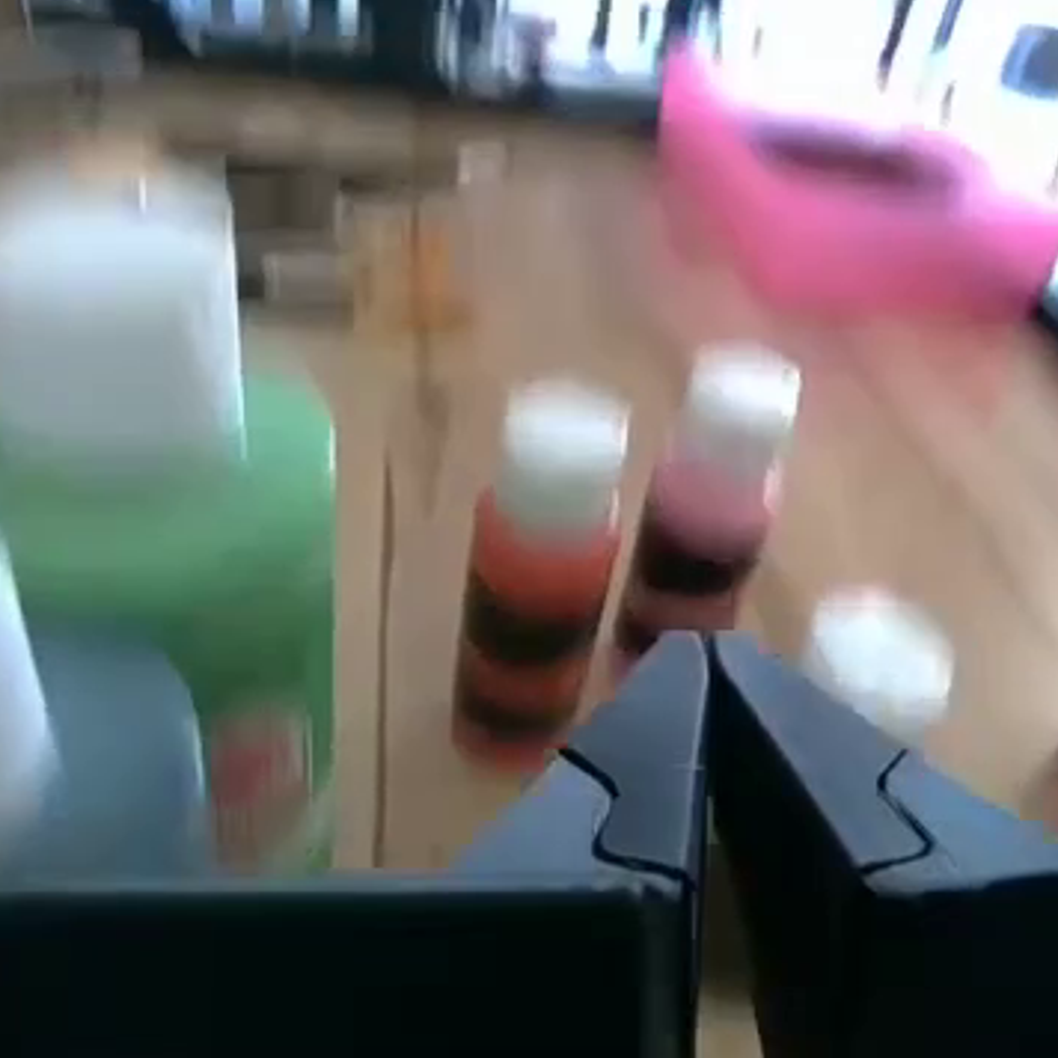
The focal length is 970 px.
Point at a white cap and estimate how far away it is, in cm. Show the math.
Position in the image: (881, 658)
Endpoints: (816, 613), (947, 701)
Apparent span = √((947 - 816)² + (701 - 613)²) = 158 px
True span ≈ 2.6 cm
Distance from the camera = focal length × true span / apparent span = 970 × 2.6 / 158 = 16.0 cm
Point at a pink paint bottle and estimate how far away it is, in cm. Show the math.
Position in the image: (708, 512)
Endpoints: (648, 491), (771, 524)
Apparent span = √((771 - 648)² + (524 - 491)²) = 127 px
True span ≈ 3.2 cm
Distance from the camera = focal length × true span / apparent span = 970 × 3.2 / 127 = 24.4 cm
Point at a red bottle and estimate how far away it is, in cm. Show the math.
Position in the image: (542, 554)
Endpoints: (471, 563), (607, 582)
Apparent span = √((607 - 471)² + (582 - 563)²) = 137 px
True span ≈ 3.0 cm
Distance from the camera = focal length × true span / apparent span = 970 × 3.0 / 137 = 21.2 cm
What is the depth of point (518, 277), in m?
0.481
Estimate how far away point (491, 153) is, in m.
0.612
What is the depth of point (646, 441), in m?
0.386
